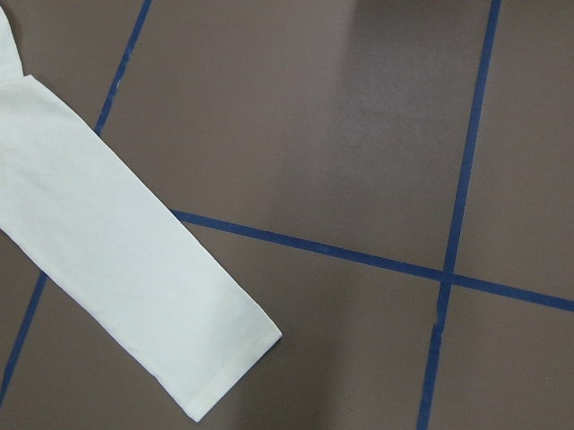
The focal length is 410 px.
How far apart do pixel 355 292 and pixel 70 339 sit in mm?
290

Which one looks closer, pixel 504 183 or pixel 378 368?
pixel 378 368

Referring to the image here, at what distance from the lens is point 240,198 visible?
433 millimetres

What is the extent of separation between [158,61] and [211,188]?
0.564ft

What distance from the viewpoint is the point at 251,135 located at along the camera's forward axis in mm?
448

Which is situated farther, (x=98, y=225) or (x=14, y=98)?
(x=14, y=98)

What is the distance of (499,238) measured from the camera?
0.40 metres

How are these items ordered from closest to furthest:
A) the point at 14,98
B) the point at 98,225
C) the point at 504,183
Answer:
the point at 504,183, the point at 98,225, the point at 14,98

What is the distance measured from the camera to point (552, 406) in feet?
1.19

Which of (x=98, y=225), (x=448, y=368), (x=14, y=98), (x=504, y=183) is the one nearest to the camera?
(x=448, y=368)

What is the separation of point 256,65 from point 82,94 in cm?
20.5

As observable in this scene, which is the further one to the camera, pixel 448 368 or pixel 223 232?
pixel 223 232

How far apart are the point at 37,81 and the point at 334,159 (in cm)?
36.8

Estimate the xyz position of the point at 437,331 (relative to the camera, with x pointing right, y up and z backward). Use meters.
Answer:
(0.138, -0.109, -0.385)

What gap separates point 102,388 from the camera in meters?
0.40

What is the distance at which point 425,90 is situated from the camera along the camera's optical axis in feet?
1.44

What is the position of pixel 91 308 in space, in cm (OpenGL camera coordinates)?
(-20.1, -9.7, -42.2)

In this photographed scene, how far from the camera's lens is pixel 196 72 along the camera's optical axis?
47.4cm

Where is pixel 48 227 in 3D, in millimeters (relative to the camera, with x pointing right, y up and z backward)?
(-258, -15, -447)

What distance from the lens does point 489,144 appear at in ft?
1.38

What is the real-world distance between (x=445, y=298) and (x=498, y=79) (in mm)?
237

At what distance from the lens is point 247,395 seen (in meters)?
0.39
